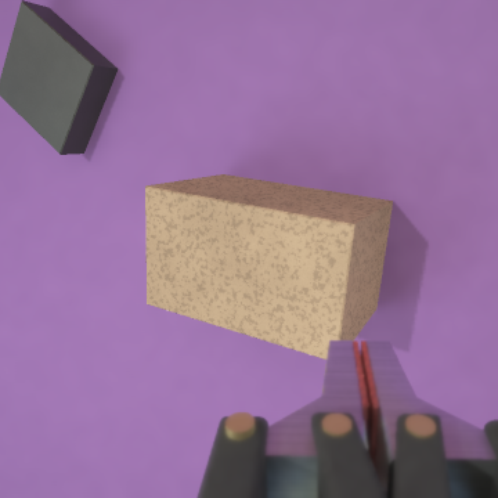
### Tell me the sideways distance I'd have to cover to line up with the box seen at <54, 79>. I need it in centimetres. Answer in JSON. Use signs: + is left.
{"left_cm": 19.3}

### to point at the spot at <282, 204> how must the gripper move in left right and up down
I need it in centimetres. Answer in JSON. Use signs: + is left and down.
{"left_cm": 2.5, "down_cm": -1.0}

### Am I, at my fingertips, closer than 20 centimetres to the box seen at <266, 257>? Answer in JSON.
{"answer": true}

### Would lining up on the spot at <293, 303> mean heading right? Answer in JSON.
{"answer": false}

